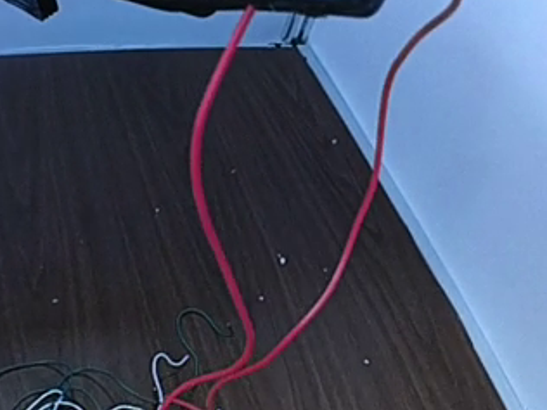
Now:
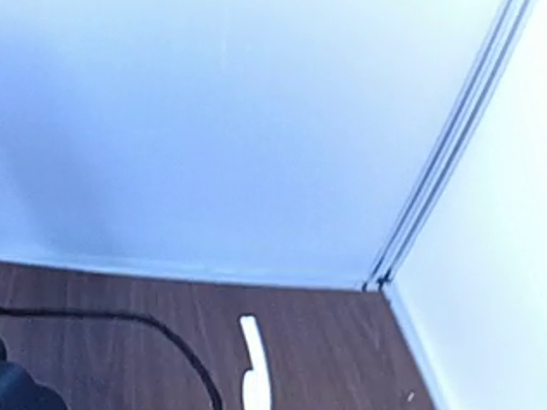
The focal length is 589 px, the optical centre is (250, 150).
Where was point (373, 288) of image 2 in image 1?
[287, 46]
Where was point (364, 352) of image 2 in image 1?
[282, 103]
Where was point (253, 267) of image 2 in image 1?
[164, 37]
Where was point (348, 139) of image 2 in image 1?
out of view
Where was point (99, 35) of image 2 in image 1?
out of view
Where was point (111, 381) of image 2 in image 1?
[27, 149]
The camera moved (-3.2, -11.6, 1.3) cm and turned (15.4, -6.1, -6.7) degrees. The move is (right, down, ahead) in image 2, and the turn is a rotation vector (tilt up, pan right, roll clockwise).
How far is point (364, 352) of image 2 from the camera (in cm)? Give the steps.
Same point in image 1: (282, 103)
Lens distortion: too large to triangulate
Estimated depth ≈ 76.2 cm
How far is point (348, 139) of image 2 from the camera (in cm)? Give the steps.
Same point in image 1: out of view, so can't triangulate
Estimated depth ≈ 78.2 cm
